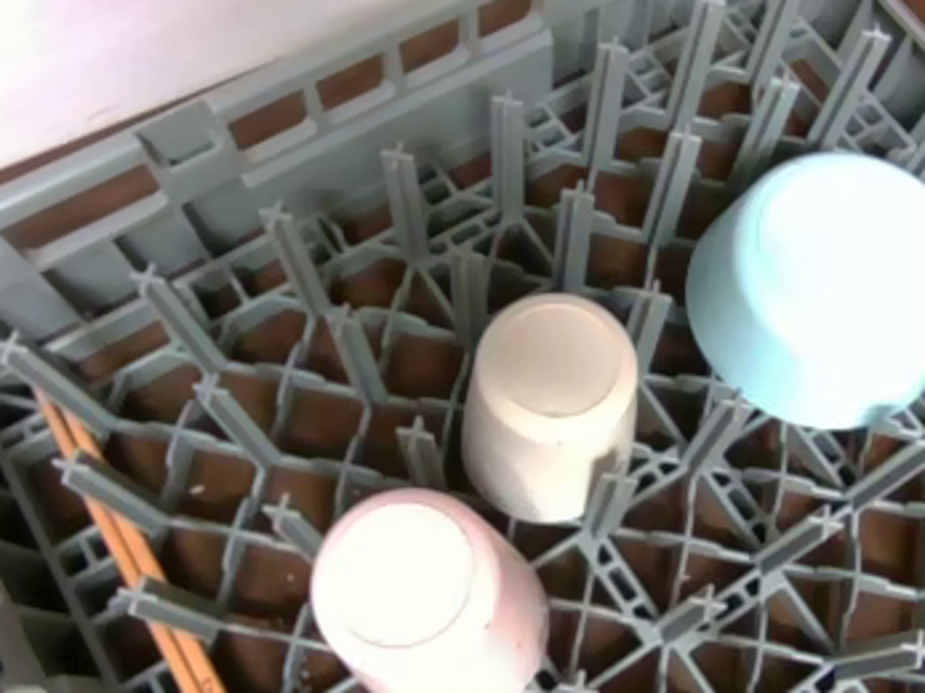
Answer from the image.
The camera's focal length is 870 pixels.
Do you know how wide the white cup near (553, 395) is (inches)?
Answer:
2.3
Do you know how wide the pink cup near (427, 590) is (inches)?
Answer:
2.3
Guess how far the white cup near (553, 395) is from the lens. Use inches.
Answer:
11.8
